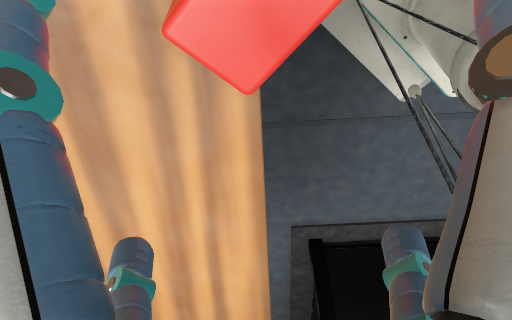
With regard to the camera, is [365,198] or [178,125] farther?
[365,198]

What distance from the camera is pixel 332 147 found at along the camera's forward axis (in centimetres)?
140.1

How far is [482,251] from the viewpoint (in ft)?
0.151

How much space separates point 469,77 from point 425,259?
0.314ft

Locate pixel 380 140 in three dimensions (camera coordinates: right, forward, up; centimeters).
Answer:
(42.3, 138.6, 6.6)

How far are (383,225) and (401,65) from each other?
30.81 inches

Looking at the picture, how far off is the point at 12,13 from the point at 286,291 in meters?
2.017

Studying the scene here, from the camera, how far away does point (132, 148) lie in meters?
0.311

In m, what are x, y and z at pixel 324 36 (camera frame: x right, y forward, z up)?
(0.192, 1.145, 0.347)

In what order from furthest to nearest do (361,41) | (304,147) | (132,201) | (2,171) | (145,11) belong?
(304,147) > (361,41) > (132,201) > (145,11) > (2,171)

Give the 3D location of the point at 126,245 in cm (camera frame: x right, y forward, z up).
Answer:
(-4.8, 15.2, -3.2)

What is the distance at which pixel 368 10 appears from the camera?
86.4 centimetres

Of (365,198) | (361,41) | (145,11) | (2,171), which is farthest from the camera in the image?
(365,198)

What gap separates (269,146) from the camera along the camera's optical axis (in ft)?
4.571

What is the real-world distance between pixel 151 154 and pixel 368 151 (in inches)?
47.14

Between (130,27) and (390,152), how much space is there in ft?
4.239

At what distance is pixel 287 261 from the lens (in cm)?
181.3

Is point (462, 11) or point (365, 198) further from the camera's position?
point (365, 198)

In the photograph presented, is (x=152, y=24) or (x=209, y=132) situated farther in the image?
(x=209, y=132)

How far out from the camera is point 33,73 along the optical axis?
2.54 inches

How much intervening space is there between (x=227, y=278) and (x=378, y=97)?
1.000 meters

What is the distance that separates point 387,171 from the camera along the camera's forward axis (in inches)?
58.17

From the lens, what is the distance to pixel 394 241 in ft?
0.488
